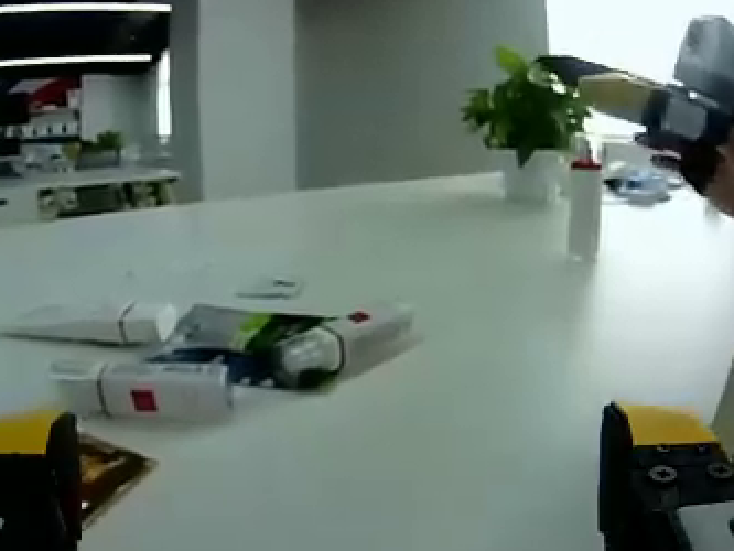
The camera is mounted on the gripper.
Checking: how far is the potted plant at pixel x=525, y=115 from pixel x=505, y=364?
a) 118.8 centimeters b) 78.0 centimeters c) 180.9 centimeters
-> b)
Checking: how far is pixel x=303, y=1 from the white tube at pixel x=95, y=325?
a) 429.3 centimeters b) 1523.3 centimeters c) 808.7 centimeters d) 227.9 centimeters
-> a)
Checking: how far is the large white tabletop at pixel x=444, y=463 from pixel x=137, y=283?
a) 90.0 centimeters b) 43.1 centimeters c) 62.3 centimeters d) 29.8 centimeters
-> b)
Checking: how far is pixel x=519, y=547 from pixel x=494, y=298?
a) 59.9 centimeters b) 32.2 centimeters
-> b)
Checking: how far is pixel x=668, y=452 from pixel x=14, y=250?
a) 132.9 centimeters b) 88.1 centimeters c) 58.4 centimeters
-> b)
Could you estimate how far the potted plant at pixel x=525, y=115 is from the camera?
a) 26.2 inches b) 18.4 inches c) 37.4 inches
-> c)
